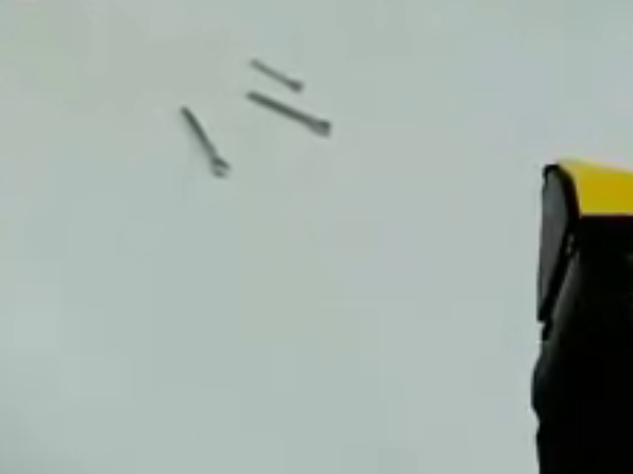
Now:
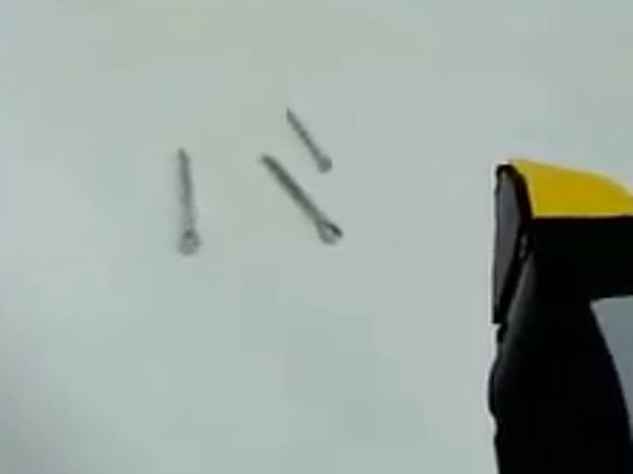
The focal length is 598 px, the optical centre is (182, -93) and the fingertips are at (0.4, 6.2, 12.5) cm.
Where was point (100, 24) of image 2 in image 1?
[74, 45]
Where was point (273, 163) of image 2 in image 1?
[257, 96]
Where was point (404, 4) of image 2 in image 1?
out of view
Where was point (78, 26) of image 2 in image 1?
[56, 51]
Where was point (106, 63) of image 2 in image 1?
[92, 70]
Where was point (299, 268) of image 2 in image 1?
[310, 169]
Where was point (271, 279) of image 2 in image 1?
[292, 173]
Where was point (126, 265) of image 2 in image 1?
[161, 203]
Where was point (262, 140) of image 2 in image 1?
[242, 83]
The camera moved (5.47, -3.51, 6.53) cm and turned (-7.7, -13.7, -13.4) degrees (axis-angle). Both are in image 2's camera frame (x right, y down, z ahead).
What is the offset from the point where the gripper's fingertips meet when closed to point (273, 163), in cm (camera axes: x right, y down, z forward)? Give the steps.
Match in image 1: (257, 96)
Lens distortion: too large to triangulate
Depth by eye ≈ 24.3 cm
Right of the camera ≈ 4.0 cm
Down from the camera ≈ 11.3 cm
From the fingertips = (right, down, depth) − fingertips = (4.0, 11.3, 24.3) − (0.4, 6.2, 12.5) = (3.6, 5.1, 11.8) cm
Would closing now pinch that exact spot? no
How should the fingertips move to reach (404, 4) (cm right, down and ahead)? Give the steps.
Match in image 1: out of view, so can't triangulate
Depth by eye ≈ 33.8 cm
Right of the camera ≈ 13.3 cm
Down from the camera ≈ 5.8 cm
From the fingertips = (right, down, depth) − fingertips = (13.3, 5.8, 33.8) − (0.4, 6.2, 12.5) = (12.9, -0.4, 21.3) cm
Would closing now pinch that exact spot? no
